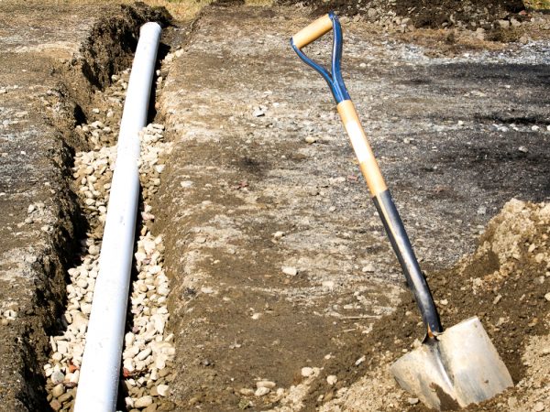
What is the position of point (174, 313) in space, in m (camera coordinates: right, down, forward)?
(-0.67, 0.72, 4.80)

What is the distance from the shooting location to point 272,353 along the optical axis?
4.32 m

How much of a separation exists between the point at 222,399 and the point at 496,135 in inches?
160

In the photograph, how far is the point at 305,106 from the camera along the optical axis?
734 cm

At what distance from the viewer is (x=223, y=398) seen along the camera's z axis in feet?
13.3

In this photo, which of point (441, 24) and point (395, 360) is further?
point (441, 24)

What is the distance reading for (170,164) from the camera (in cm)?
633

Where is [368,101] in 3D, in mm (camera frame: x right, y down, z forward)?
(971, -1085, 7469)

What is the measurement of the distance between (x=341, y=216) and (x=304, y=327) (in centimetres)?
131

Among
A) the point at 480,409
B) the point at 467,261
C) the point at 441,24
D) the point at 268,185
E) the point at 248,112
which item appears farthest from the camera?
the point at 441,24

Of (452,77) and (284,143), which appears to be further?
(452,77)

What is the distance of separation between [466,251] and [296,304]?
4.38 ft

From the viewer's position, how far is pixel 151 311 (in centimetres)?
505

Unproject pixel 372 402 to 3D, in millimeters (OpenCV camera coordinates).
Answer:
(502, 1012, 3719)

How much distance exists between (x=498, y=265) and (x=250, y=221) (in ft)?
6.54

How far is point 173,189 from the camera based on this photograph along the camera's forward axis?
5.95 metres

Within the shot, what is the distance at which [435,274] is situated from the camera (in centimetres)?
471

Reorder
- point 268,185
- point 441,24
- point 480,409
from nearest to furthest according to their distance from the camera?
point 480,409 < point 268,185 < point 441,24

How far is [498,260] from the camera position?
4184 mm

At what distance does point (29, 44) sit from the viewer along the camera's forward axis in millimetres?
8695

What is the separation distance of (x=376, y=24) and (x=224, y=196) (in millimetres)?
4674

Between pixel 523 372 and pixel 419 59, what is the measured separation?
18.2ft
